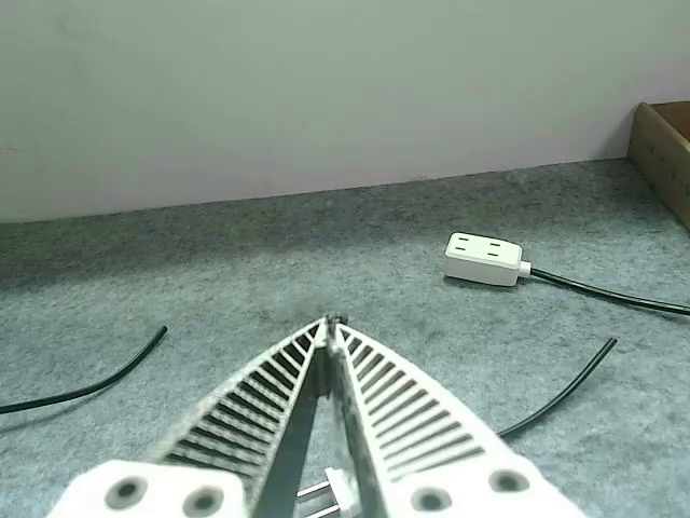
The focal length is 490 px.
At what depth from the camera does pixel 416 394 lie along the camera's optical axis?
100mm

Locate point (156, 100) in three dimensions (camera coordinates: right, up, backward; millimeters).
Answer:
(-164, 138, -428)

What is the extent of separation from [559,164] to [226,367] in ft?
1.147

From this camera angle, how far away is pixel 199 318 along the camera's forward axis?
34.2cm

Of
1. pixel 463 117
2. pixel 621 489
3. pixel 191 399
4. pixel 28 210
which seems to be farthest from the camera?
pixel 28 210

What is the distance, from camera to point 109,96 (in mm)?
427

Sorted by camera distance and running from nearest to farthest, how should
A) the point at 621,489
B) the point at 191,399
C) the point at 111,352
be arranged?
the point at 621,489 → the point at 191,399 → the point at 111,352

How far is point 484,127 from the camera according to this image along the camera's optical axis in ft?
1.437

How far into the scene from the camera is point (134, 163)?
46.4cm

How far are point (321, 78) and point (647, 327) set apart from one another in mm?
304

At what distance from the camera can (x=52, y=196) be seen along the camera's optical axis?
0.487m

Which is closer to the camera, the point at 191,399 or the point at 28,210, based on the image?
the point at 191,399

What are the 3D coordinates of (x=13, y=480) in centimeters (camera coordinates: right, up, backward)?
(-17.4, -11.7, -25.4)

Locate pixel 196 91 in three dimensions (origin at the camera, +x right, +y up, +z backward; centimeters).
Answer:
(-12.8, 14.4, -42.2)

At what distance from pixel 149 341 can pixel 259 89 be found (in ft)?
0.751

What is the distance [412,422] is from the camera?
0.305 feet

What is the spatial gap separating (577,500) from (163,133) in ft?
1.366

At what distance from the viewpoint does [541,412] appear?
24.0 cm

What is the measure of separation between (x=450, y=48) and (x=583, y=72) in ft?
0.380

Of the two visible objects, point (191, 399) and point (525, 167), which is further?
point (525, 167)

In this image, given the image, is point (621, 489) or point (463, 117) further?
point (463, 117)

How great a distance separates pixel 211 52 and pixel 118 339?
0.787 feet

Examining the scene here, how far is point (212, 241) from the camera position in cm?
42.6
